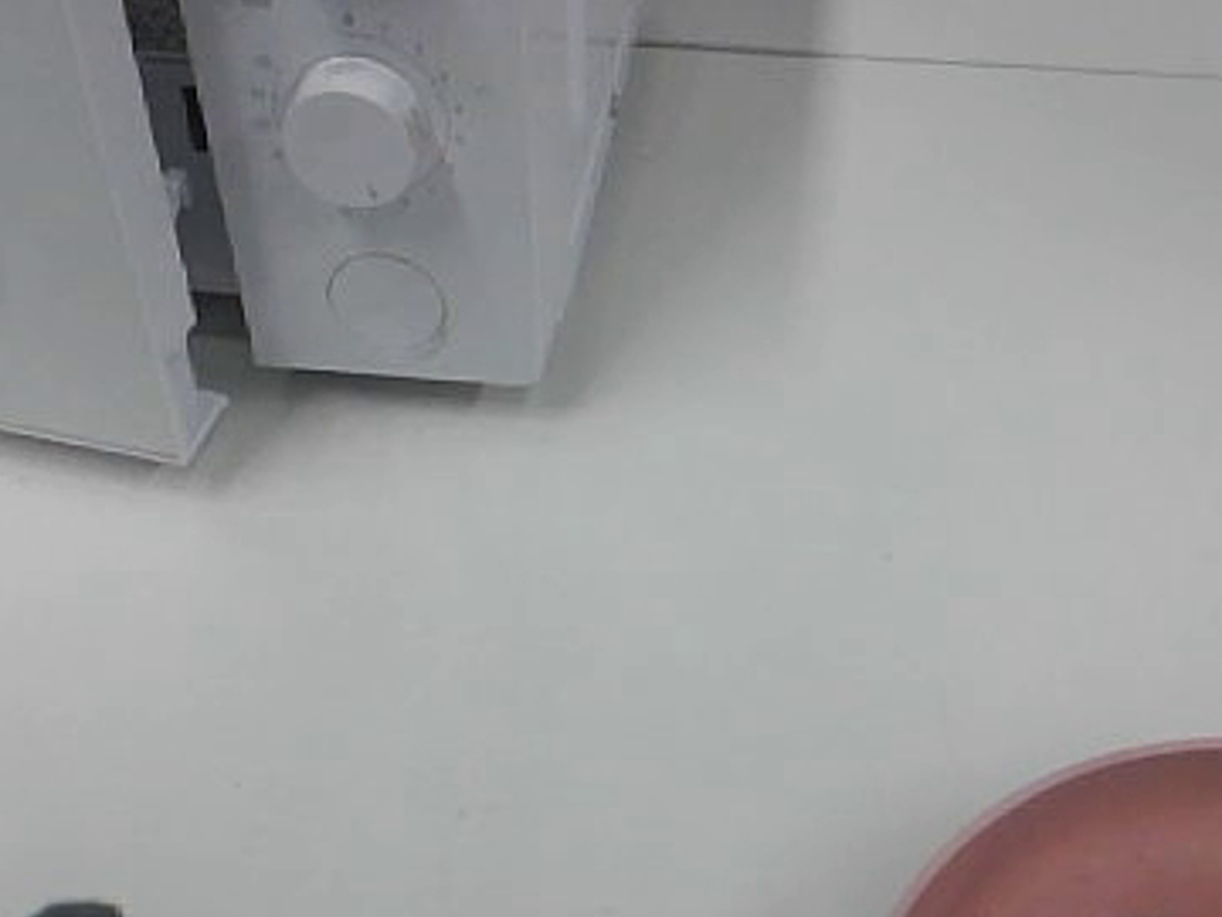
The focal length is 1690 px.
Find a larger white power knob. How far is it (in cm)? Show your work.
Position in the image: (361, 144)
Endpoints: (303, 185), (407, 81)
Apparent size = √((407 − 303)² + (185 − 81)²) = 147 px
Actual size ≈ 4.0 cm
Distance = focal length × actual size ÷ apparent size = 1690 × 4.0 ÷ 147 = 46.0 cm
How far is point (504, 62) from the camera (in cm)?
44.9
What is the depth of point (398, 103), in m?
0.449
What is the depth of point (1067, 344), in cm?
55.1
